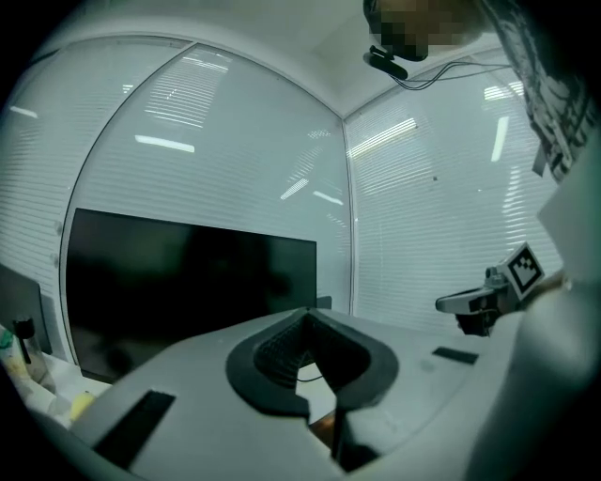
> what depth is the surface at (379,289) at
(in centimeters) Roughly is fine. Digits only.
68
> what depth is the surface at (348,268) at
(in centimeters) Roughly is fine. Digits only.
80
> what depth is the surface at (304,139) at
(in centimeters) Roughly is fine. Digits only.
71
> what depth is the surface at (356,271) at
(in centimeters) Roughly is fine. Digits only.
81
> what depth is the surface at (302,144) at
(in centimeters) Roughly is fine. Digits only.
70
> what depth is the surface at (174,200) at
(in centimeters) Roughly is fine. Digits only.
35
